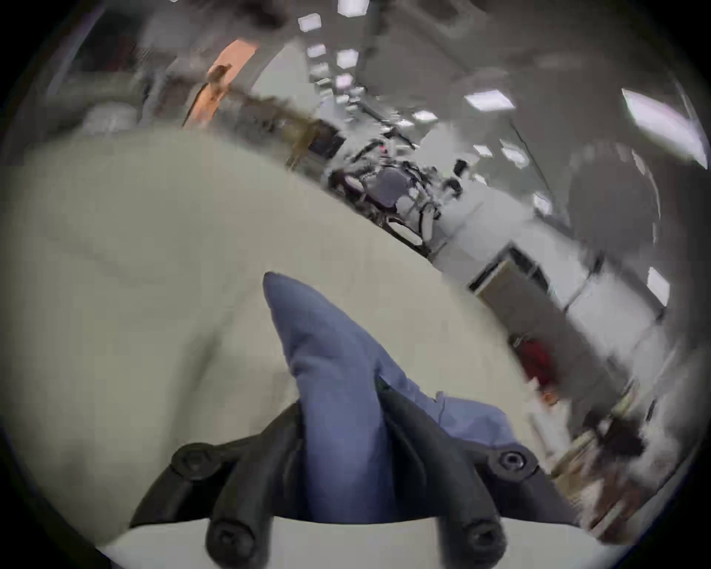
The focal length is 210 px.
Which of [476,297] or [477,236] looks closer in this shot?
[476,297]

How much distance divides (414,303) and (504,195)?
335.5 cm

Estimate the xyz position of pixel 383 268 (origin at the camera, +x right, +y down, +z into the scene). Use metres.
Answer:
(0.080, -0.050, 0.604)

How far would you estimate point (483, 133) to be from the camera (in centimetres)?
425.0

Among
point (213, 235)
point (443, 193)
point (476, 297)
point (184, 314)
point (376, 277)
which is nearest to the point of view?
point (184, 314)

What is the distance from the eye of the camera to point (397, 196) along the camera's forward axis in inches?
113.80

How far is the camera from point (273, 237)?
38.1cm

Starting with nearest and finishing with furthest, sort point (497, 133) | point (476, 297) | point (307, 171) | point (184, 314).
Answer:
point (184, 314) < point (476, 297) < point (307, 171) < point (497, 133)

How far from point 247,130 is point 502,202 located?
21.182 ft

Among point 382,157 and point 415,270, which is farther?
point 382,157

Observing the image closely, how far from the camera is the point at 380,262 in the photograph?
0.64 metres

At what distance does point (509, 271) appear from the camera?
1161 millimetres

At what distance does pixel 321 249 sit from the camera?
46.6cm

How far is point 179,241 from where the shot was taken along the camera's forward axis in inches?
8.82

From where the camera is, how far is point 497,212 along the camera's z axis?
8.767ft

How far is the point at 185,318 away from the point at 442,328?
0.55 meters

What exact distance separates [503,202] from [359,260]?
3.32m

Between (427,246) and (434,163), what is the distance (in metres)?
3.85

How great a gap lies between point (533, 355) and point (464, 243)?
2752 mm

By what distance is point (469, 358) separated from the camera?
18.59 inches

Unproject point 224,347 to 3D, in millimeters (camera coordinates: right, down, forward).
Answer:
(-131, 62, 178)

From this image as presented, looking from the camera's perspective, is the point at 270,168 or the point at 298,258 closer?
the point at 298,258

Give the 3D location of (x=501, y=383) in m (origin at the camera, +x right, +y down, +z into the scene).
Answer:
(0.422, 0.284, 0.470)
